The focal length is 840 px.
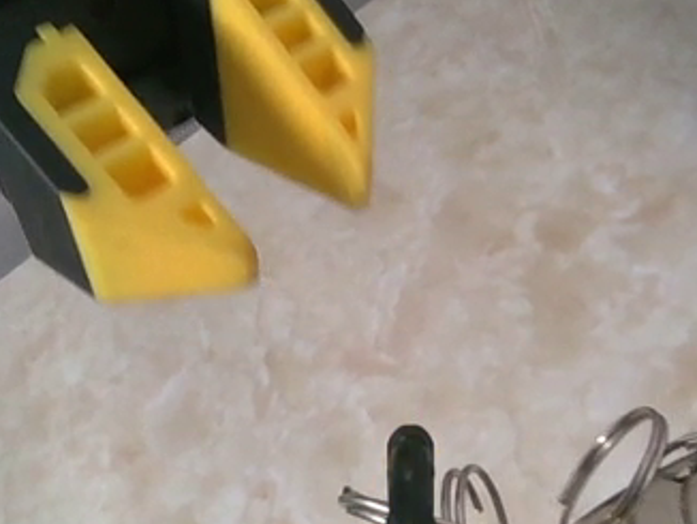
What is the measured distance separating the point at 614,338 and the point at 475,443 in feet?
0.32

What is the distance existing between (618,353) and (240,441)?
0.24 meters

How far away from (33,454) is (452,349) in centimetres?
31.5

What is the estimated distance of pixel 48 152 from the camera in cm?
17.2

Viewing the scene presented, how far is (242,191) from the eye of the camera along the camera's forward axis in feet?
2.25

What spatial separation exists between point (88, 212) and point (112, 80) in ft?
0.10

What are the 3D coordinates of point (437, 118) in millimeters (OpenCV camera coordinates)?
(68, -108, 636)

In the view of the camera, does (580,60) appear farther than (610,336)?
Yes

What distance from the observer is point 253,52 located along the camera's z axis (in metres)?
0.20

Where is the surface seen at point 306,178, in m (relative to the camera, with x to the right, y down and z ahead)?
(-0.010, -0.021, 0.215)

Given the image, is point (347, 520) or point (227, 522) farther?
point (227, 522)

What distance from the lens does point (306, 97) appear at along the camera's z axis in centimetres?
19.4

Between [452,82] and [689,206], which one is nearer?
[689,206]

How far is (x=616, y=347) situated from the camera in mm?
452

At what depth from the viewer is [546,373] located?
46.2cm

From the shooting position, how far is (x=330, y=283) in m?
0.58

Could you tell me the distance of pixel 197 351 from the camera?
59.5cm

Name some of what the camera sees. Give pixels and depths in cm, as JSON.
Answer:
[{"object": "key", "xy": [407, 510], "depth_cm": 8.2}]
